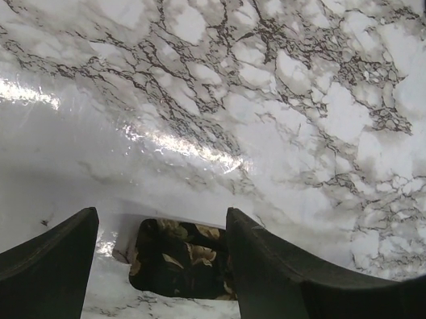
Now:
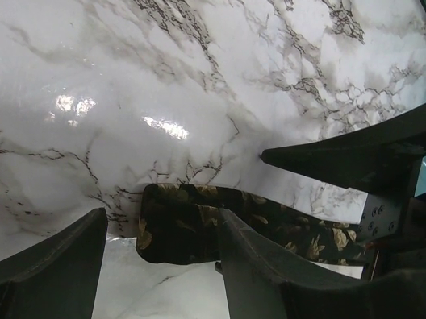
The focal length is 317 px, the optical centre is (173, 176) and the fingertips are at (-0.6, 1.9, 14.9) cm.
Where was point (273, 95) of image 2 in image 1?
[302, 192]
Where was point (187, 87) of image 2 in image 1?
[217, 192]
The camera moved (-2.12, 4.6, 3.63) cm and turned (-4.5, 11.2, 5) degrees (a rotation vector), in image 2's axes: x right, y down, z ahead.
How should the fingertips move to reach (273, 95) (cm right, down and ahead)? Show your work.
Match in image 1: (302, 192)
Lens distortion: small
Corrected for the turn = (302, 192) rotated by (4.5, -11.2, -5) degrees = (234, 159)
Disparity in y = 159 - 95 = 64 px
Pixels from centre = 159 - 176 = -17 px
Depth = (focal length * move down - pixels from centre * move ahead) / disparity = (317 * 4.6 - (-17) * 3.63) / 64 = (1458.2 - (-61.71)) / 64 = 1519.91 / 64 = 23.7 cm
Right of the camera = (x - centre x) * depth / focal length = (273 - 173) * 23.7 / 317 = 7.5 cm
Down from the camera = (y - centre y) * depth / focal length = (95 - 176) * 23.7 / 317 = -6.1 cm
Offset = (right, down, depth) - fingertips = (7.5, -6.1, 23.7) - (-0.6, 1.9, 14.9) = (8.1, -8.0, 8.8) cm
If I closed now, would that point be between the fingertips? no
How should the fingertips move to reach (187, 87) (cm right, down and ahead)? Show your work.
Match in image 1: (217, 192)
Lens distortion: small
Corrected for the turn = (217, 192) rotated by (4.5, -11.2, -5) degrees = (155, 166)
Disparity in y = 166 - 87 = 79 px
Pixels from centre = 166 - 176 = -10 px
Depth = (focal length * move down - pixels from centre * move ahead) / disparity = (317 * 4.6 - (-10) * 3.63) / 79 = (1458.2 - (-36.3)) / 79 = 1494.5 / 79 = 18.9 cm
Right of the camera = (x - centre x) * depth / focal length = (187 - 173) * 18.9 / 317 = 0.8 cm
Down from the camera = (y - centre y) * depth / focal length = (87 - 176) * 18.9 / 317 = -5.3 cm
Offset = (right, down, depth) - fingertips = (0.8, -5.3, 18.9) - (-0.6, 1.9, 14.9) = (1.4, -7.2, 4.0) cm
If I closed now, would that point be between the fingertips? no
